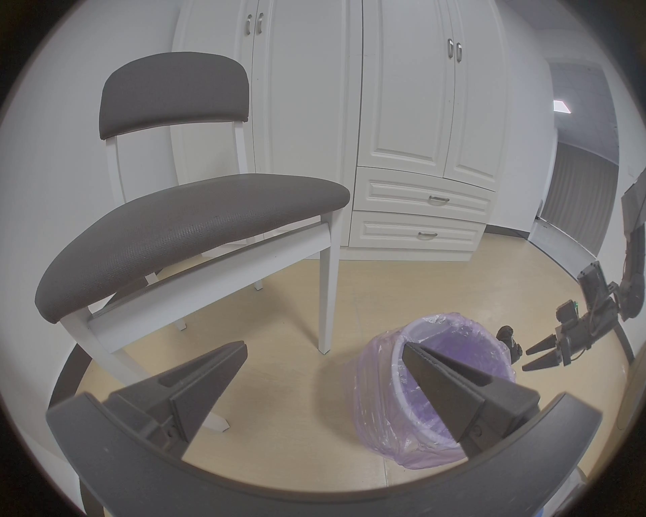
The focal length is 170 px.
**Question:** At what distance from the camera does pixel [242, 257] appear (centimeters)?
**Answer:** roughly 17.2 centimeters

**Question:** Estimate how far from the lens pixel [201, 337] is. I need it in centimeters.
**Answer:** roughly 47.1 centimeters

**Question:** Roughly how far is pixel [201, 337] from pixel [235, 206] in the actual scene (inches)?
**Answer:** roughly 21.4 inches

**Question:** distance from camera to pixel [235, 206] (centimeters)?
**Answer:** roughly 14.7 centimeters

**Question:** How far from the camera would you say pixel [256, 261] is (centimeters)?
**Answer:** roughly 18.8 centimeters

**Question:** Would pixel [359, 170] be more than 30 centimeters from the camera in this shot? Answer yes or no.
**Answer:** yes

